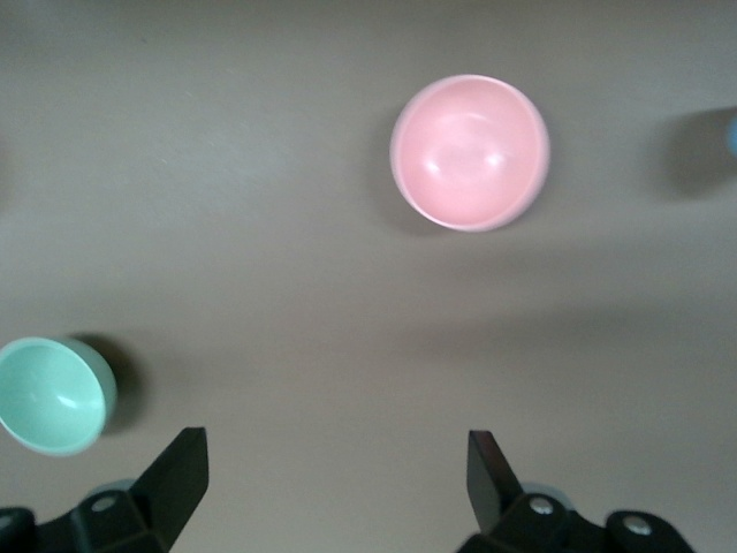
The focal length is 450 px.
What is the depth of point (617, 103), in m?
0.431
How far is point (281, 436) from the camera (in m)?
0.531
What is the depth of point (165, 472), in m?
0.120
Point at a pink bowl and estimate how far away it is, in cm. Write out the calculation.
Pixel: (469, 138)
Edge pixels: (390, 153), (548, 153)
Span in the image = 548 − 390 = 158 px
True span ≈ 14.1 cm
Depth = focal length × true span ÷ span in the image = 450 × 14.1 ÷ 158 = 40.2 cm
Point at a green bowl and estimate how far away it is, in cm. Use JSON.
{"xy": [58, 385], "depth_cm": 52.4}
